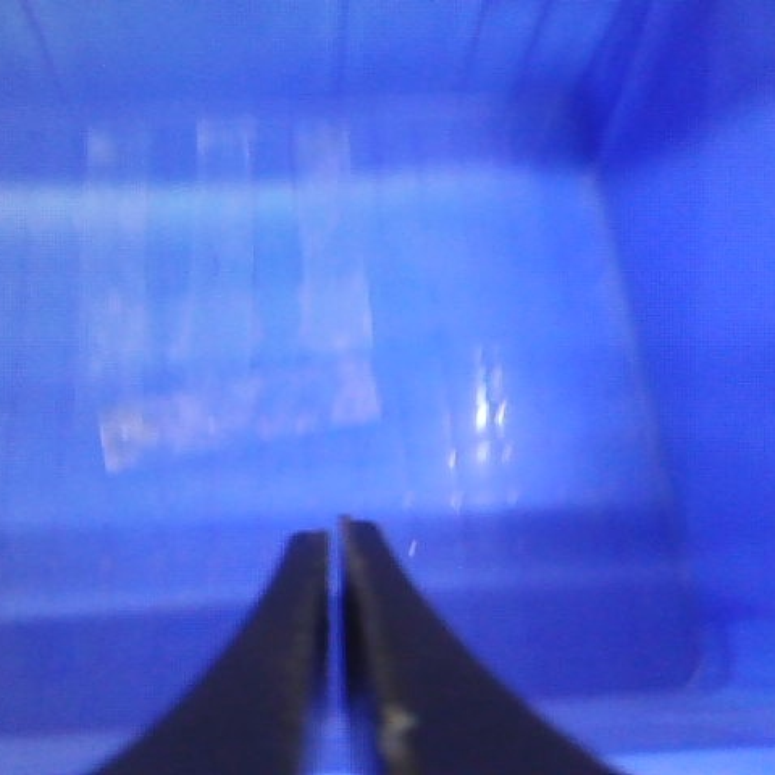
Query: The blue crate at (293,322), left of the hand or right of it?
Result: Left
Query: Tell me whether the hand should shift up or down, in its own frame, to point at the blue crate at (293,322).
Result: Down
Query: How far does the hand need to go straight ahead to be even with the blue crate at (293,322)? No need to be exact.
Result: 25 centimetres
